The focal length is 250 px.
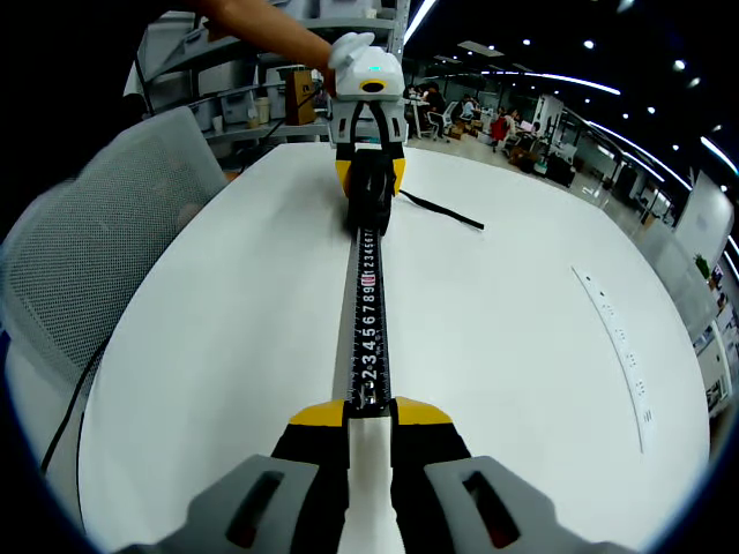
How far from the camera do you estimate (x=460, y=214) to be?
334 millimetres

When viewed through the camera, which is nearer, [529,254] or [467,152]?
[529,254]

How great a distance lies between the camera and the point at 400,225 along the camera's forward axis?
0.29m

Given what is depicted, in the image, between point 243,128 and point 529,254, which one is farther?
point 243,128

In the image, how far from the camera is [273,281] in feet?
0.69

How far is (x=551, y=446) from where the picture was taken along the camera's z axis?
4.71 inches

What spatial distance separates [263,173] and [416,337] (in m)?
0.40

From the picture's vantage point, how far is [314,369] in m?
0.16

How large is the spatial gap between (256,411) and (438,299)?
0.17 meters

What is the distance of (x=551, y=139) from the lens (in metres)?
3.31

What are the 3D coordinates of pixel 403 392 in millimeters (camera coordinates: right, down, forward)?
(21, 74, 154)

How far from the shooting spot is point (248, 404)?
0.441 feet

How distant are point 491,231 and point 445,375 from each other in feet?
0.77

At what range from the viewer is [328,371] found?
0.16m

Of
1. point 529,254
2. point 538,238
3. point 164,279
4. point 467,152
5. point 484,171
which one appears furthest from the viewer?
point 467,152

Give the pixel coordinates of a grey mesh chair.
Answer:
(105, 242)

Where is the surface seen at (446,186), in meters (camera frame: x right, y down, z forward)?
(0.132, -0.178, 0.403)

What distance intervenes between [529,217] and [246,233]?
457mm
